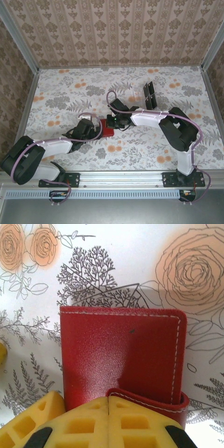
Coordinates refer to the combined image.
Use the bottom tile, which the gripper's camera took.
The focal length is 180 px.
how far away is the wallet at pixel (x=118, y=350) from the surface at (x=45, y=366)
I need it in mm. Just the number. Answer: 87
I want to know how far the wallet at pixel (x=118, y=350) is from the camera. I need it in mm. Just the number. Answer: 91
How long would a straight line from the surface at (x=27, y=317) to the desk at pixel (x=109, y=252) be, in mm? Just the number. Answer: 91
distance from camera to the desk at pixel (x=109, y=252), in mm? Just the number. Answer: 106
